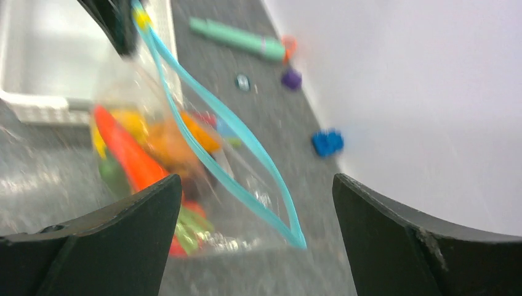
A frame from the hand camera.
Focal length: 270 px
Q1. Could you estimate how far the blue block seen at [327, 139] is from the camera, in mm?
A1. 635 mm

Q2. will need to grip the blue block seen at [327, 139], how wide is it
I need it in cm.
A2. 5.9 cm

